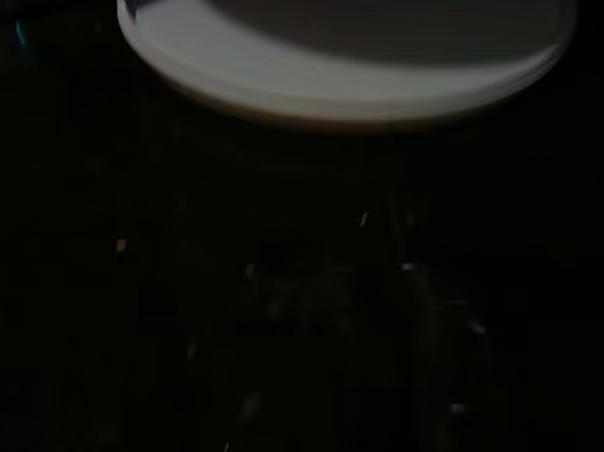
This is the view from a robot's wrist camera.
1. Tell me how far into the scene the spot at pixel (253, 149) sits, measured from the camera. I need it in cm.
The z-distance from the camera to the spot at pixel (253, 149) is 27 cm.
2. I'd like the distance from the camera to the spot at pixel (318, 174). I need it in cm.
The z-distance from the camera to the spot at pixel (318, 174) is 25 cm.
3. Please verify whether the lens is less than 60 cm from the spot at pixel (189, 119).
yes
